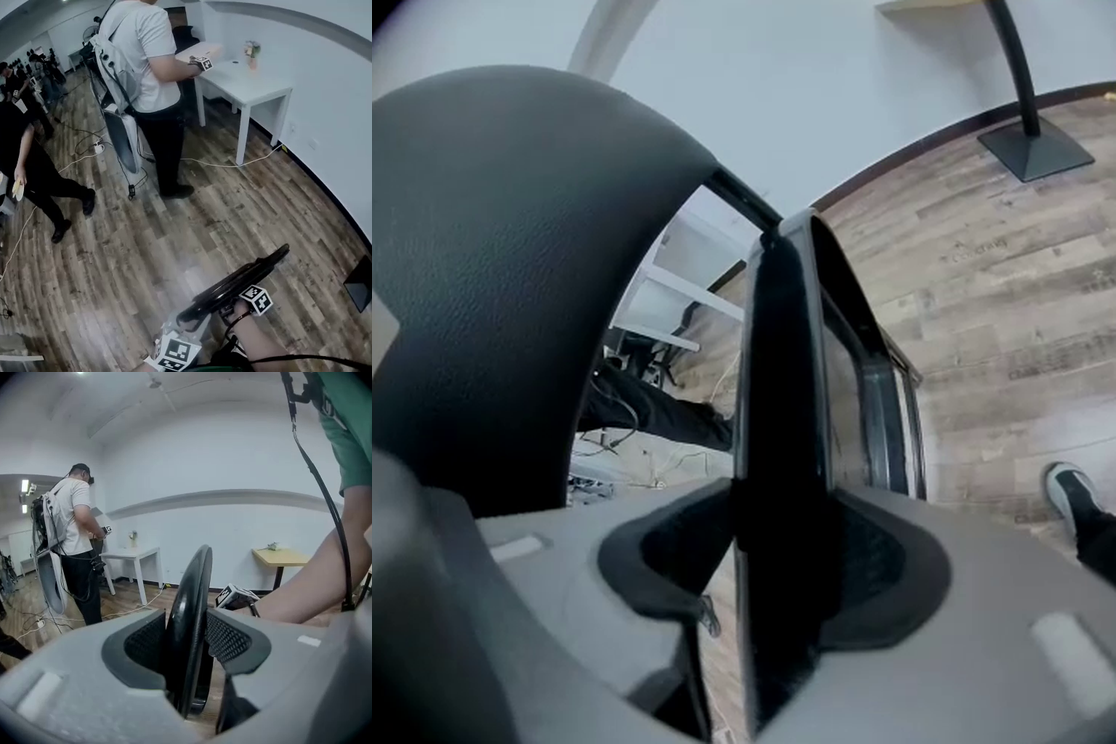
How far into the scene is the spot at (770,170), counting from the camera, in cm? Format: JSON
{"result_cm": 99.7}
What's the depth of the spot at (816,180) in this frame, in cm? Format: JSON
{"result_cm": 101.4}
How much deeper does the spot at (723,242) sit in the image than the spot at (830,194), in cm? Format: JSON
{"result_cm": 45.3}
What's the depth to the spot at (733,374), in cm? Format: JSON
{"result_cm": 152.3}
